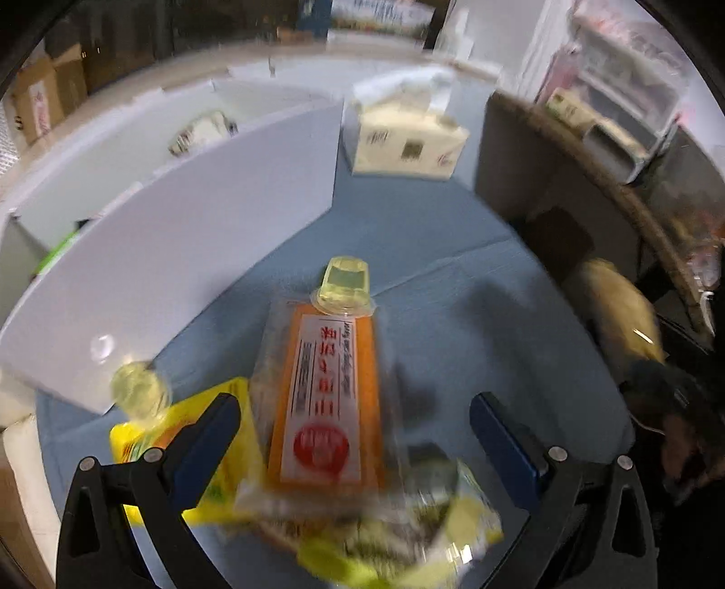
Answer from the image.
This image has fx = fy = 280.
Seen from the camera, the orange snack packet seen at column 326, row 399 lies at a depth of fourteen centimetres.
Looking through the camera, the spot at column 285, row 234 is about twenty-three centimetres away.
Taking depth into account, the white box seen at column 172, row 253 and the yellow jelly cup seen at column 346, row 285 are eleven centimetres apart.
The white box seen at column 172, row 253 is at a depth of fourteen centimetres.
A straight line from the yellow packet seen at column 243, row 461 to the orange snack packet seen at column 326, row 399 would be six centimetres long.
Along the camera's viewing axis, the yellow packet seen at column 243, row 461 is twelve centimetres out.
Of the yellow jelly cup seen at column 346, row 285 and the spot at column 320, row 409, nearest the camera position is the spot at column 320, row 409.
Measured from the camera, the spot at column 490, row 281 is twenty-five centimetres away.
